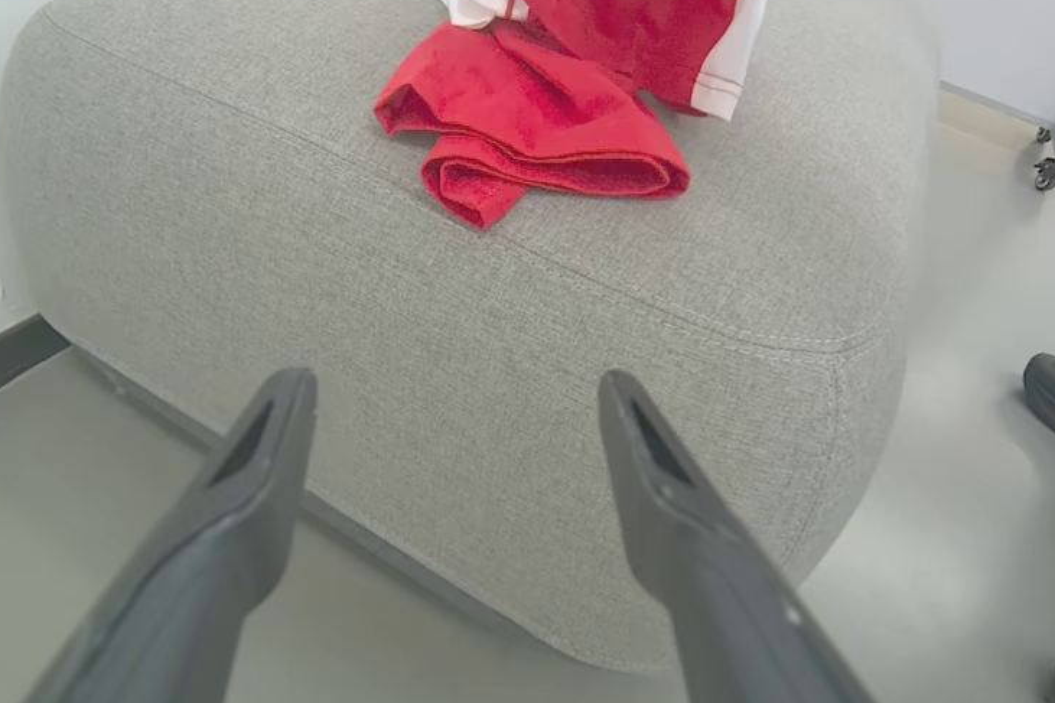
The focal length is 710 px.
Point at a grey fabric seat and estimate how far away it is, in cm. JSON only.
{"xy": [244, 247], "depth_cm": 36.8}
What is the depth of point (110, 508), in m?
0.541
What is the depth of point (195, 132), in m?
0.365
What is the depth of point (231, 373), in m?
0.424
